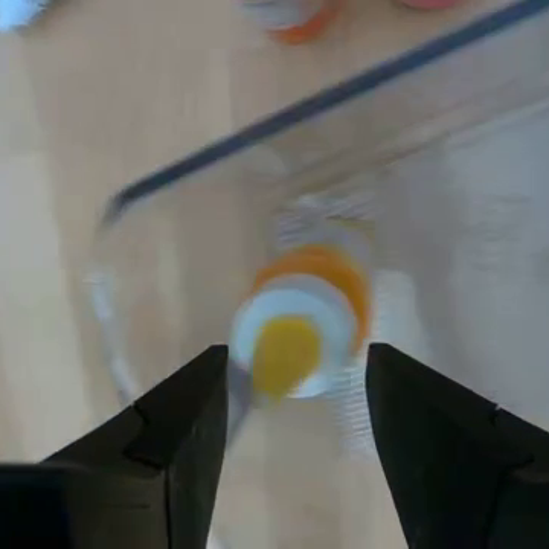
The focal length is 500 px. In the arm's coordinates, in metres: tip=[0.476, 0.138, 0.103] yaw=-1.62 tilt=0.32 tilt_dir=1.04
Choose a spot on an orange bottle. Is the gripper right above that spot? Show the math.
Orange bottle: at (302, 317)
Spot straight below the gripper: (303, 365)
Error right in the image ≈ -0.001 m
Error up in the image ≈ 0.011 m
Image right, in the arm's axes = (cos(yaw), sin(yaw)) = (cos(-1.62), sin(-1.62)) = (-0.049, -0.999)
Image up, in the arm's axes = (-sin(yaw), cos(yaw)) = (0.999, -0.049)
Move = error right × image right + error up × image up = -0.001 × (-0.049, -0.999) + 0.011 × (0.999, -0.049) = (0.011, 0.000) m
Goal = tip + move = (0.476, 0.138) + (0.011, 0.000) = (0.487, 0.138) m
Length of the move = √(0.011² + 0.000²) = 0.011 m
Lined up (within 0.02 m)? 0.011 < 0.02, so yes
